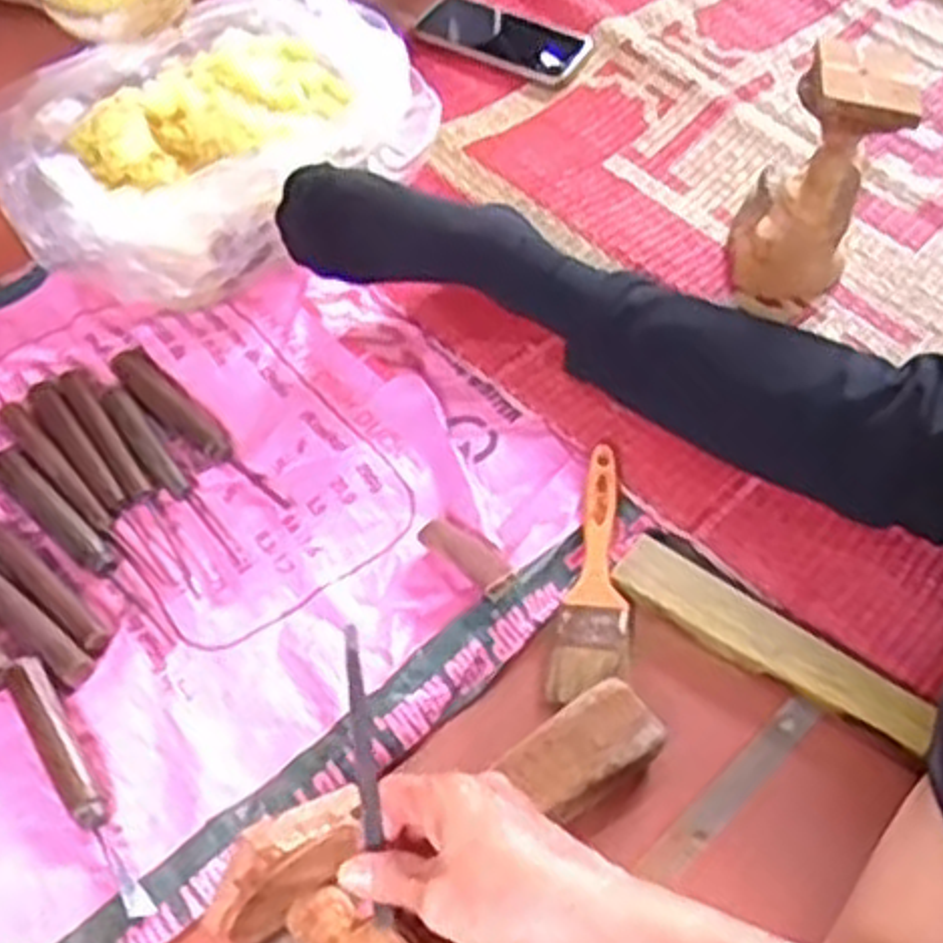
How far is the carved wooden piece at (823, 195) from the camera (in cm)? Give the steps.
Endpoints: (885, 46), (759, 313)
Real size ≈ 21.8 cm
Apparent size = √((885 - 759)² + (313 - 46)²) = 295 px
Focal length ≈ 1260 px
Distance = focal length × real size / apparent size = 1260 × 21.8 / 295 = 93.1 cm
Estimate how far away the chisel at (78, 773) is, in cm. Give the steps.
Endpoints: (15, 660), (144, 919)
Real size ≈ 15.7 cm
Apparent size = √((144 - 15)² + (919 - 660)²) = 289 px
Distance = focal length × real size / apparent size = 1260 × 15.7 / 289 = 68.4 cm
